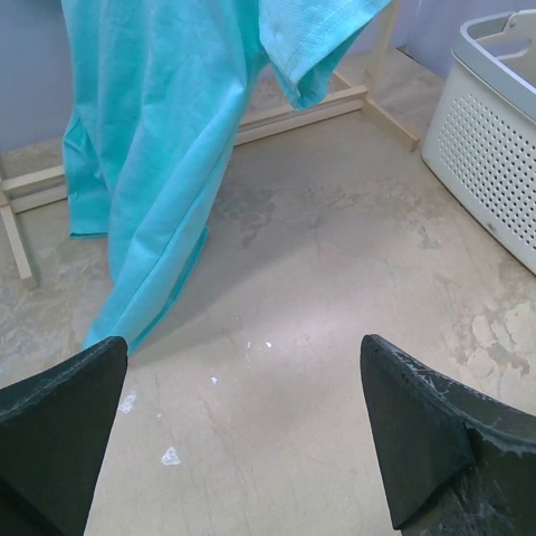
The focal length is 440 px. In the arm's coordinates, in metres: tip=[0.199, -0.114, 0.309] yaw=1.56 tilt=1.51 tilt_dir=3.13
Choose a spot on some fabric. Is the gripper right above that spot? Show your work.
Fabric: at (165, 72)
Going straight down, the gripper lands at: (232, 511)
Offset right in the picture: about -0.071 m
Offset up in the picture: about 0.288 m
Picture right, in the arm's axes = (cos(yaw), sin(yaw)) = (cos(1.56), sin(1.56)) = (0.011, 1.000)
Picture up, in the arm's axes = (-sin(yaw), cos(yaw)) = (-1.000, 0.011)
Move = offset right * picture right + offset up * picture up = -0.071 * (0.011, 1.000) + 0.288 * (-1.000, 0.011) = (-0.289, -0.068) m
Goal = tip + move = (0.199, -0.114) + (-0.289, -0.068) = (-0.090, -0.182) m
Distance to move = sqrt((-0.289)^2 + (-0.068)^2) = 0.297 m
Lined up (within 0.02 m)? 0.297 >= 0.02, so no
